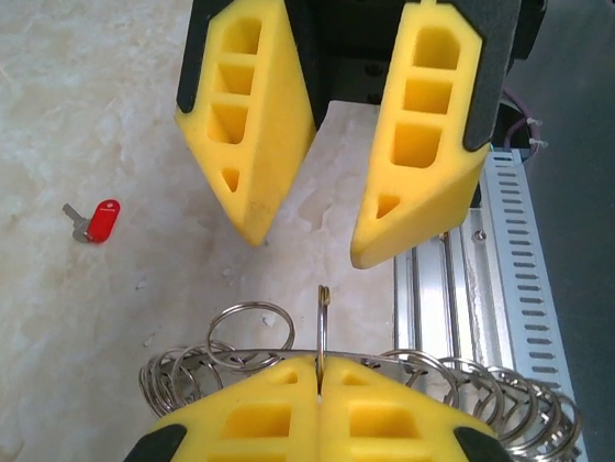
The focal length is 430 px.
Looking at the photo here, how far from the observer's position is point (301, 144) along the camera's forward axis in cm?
14.6

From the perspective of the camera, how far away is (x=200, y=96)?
11.3 cm

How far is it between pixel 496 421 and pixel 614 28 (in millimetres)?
516

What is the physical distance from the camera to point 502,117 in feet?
1.496

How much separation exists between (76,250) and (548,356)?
0.408m

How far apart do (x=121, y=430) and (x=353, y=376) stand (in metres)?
0.297

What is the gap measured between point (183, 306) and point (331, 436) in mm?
319

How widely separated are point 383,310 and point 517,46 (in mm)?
254

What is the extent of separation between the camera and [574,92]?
46.9 centimetres

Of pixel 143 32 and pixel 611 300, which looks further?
pixel 143 32

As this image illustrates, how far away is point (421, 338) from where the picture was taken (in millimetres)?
340

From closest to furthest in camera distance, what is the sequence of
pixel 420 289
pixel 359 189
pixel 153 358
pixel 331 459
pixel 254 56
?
pixel 331 459
pixel 254 56
pixel 153 358
pixel 420 289
pixel 359 189

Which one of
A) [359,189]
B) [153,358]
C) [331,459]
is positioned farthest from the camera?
[359,189]

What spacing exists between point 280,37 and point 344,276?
0.899 ft

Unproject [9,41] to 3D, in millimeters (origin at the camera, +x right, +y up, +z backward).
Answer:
(-386, 245, -556)

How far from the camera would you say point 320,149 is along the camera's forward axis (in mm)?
443

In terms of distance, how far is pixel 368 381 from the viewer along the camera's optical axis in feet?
0.263

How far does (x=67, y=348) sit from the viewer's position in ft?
1.142

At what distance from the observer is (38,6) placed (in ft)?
1.956

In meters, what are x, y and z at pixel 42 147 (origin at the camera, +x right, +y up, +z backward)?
(-0.282, 0.088, -0.459)

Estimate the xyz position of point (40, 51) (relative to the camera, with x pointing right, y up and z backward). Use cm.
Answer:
(-33.8, 22.7, -54.3)

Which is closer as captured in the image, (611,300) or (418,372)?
(418,372)

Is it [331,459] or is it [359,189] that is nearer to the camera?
[331,459]
